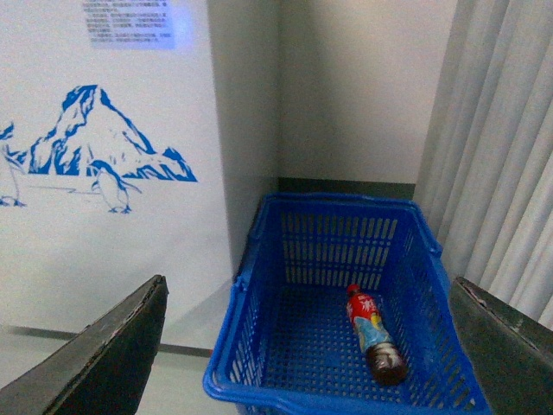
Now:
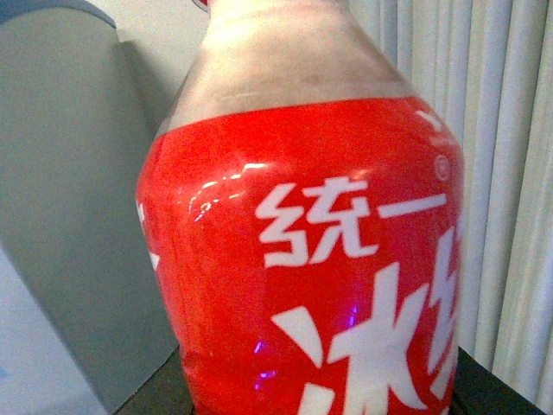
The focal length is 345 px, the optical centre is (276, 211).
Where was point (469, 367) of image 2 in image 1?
on the gripper
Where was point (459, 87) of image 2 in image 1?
out of view
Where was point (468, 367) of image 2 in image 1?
on the gripper
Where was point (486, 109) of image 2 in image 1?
out of view
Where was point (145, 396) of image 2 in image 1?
moved
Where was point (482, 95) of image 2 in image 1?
out of view
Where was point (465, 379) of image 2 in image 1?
on the gripper
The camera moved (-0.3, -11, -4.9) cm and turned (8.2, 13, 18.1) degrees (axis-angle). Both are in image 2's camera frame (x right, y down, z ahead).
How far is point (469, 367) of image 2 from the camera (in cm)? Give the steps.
In image 1: it moves with the camera, so can't triangulate
Estimated depth ≈ 7.0 cm
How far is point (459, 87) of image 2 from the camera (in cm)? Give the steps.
In image 1: out of view, so can't triangulate
Estimated depth ≈ 37.3 cm
